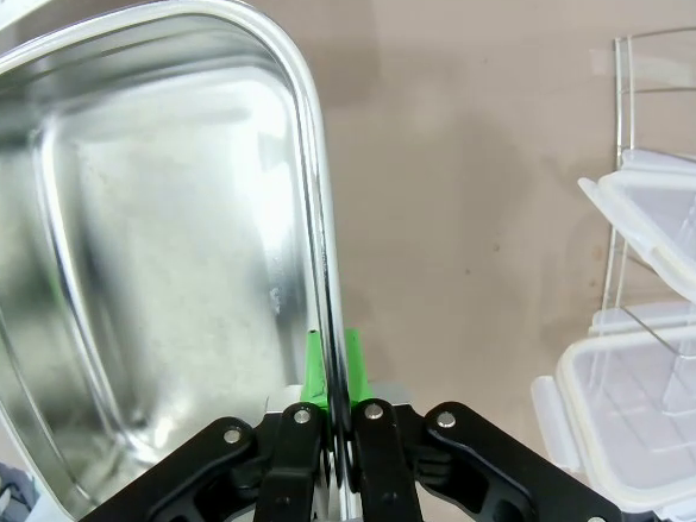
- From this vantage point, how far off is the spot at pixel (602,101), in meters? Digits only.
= 0.243
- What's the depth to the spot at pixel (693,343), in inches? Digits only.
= 10.0
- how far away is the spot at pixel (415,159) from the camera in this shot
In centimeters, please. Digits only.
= 27.1
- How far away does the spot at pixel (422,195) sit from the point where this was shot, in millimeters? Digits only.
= 278
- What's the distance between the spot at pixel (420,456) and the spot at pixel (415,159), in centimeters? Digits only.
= 20.7
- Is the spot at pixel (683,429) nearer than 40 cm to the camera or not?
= yes
